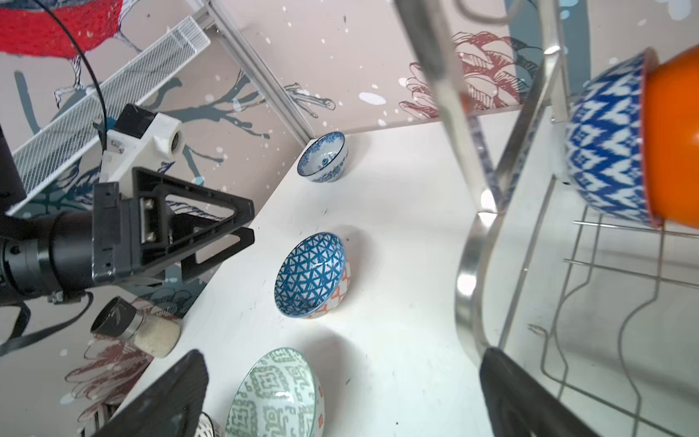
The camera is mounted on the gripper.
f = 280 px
(1) How much distance separates the camera from pixel (x=213, y=299)? A rough figure will do. Write numbers in words.
Solution: fifty-seven centimetres
(2) I want to know how far the grey-green bowl at (x=272, y=405) is from the camera. A rough figure will do. Write numbers in words.
Solution: thirty-four centimetres
(3) The grey-green bowl at (x=272, y=405) from pixel (x=213, y=299), distance? A rough figure will do. Write numbers in words.
Solution: thirty centimetres
(4) I'd like the distance from the camera to pixel (x=191, y=134). A rough figure will do. Write numbers in words.
Solution: sixty-two centimetres
